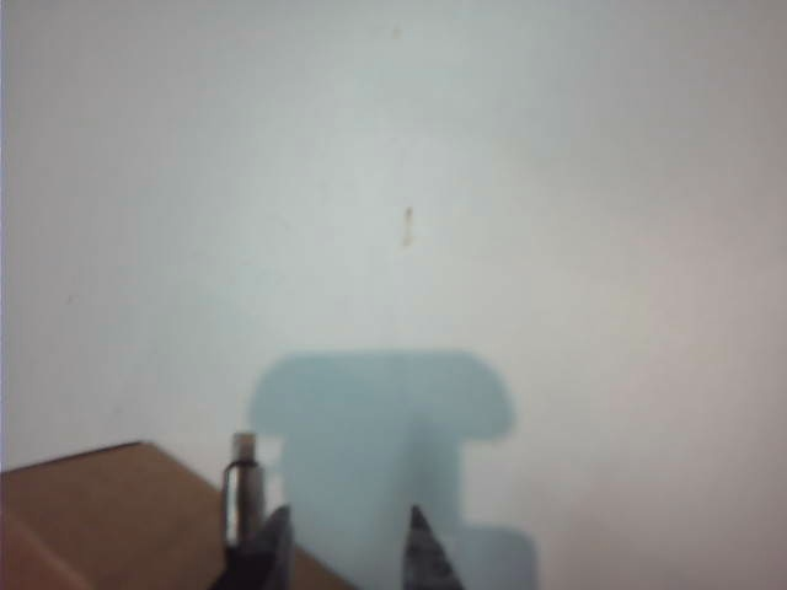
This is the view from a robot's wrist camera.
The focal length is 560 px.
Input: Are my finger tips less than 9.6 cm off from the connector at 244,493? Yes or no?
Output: Yes
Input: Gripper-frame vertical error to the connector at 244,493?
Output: Down: 2.0 cm
